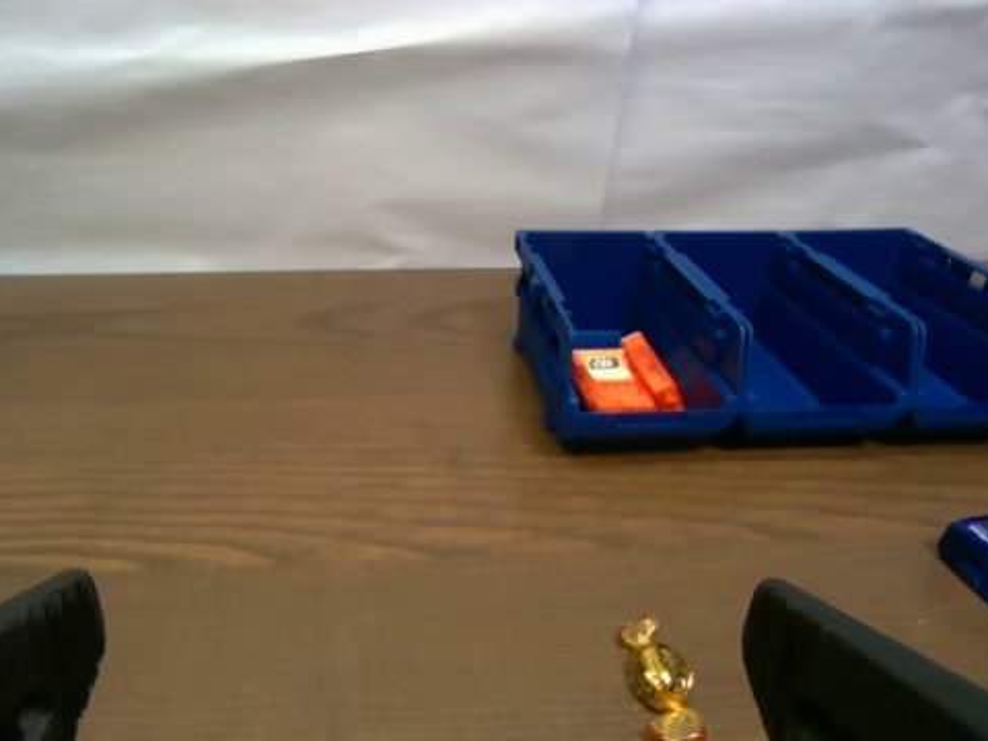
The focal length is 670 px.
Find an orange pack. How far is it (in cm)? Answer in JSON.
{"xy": [624, 375], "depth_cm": 40.0}
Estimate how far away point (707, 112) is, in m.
0.547
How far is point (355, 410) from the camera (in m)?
0.432
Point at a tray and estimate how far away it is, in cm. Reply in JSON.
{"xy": [795, 414], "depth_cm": 37.3}
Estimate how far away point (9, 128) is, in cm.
55.9
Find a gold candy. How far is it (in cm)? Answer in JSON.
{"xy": [655, 676], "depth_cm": 25.9}
